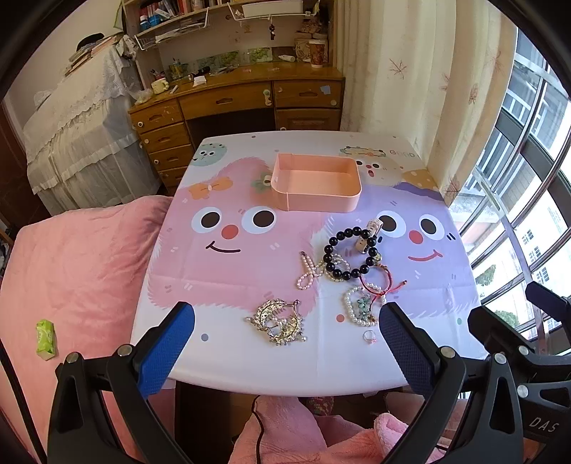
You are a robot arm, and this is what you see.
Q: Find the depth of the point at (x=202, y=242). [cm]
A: The estimated depth of the point at (x=202, y=242) from the camera is 41.1 cm.
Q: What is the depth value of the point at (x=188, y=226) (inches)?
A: From the lens, the point at (x=188, y=226) is about 17.2 in away.
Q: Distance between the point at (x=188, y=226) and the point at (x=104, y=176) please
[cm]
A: The point at (x=188, y=226) and the point at (x=104, y=176) are 131.1 cm apart.
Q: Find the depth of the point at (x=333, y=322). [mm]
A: The point at (x=333, y=322) appears at a camera distance of 316 mm.
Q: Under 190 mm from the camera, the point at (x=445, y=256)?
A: no
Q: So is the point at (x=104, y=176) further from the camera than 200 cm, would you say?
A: no
